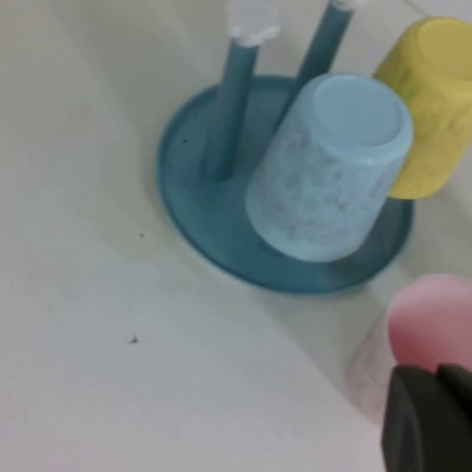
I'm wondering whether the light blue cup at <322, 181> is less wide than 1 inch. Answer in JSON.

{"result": false}

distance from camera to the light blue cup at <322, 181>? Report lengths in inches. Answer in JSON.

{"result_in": 11.7}

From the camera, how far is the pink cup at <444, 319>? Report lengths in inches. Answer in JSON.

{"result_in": 13.8}

